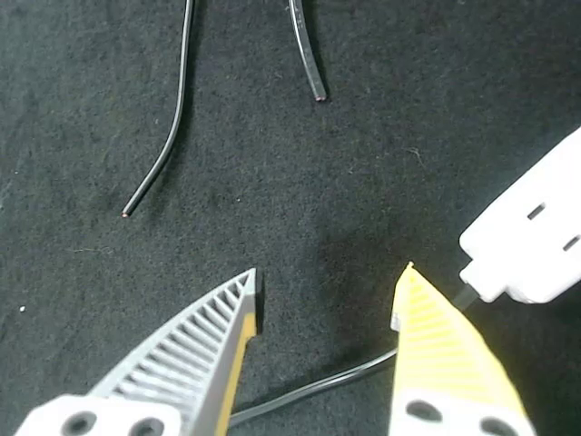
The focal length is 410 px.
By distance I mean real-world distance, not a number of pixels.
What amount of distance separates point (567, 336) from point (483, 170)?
5.9 centimetres

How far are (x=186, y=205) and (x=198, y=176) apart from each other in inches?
0.51

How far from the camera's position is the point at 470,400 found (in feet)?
0.261

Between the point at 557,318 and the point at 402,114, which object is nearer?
the point at 557,318

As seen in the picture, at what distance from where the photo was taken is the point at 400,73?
15.4cm

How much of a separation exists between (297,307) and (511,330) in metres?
0.071

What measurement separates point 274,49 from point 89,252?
4.61 inches

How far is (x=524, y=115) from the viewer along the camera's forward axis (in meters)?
0.141

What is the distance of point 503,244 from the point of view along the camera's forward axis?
0.122 metres

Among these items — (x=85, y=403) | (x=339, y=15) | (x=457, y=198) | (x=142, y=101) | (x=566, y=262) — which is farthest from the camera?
(x=142, y=101)

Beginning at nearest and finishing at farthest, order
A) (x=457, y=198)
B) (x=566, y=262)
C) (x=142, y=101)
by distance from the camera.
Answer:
(x=566, y=262) → (x=457, y=198) → (x=142, y=101)

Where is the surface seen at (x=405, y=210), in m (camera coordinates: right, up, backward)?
(0.044, 0.001, -0.147)

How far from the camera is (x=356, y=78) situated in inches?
6.24

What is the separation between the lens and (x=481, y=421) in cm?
7.4

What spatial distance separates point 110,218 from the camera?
0.180 meters

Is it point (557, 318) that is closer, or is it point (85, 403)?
point (85, 403)

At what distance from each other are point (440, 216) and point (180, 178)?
10.3 centimetres

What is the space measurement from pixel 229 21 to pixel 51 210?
116mm

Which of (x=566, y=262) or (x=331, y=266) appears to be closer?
(x=566, y=262)

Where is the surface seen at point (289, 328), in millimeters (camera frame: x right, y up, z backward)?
(3, -43, -153)

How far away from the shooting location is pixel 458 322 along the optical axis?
0.103m

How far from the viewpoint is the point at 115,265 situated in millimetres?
176

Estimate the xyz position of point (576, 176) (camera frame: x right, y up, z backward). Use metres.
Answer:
(0.084, 0.010, -0.117)
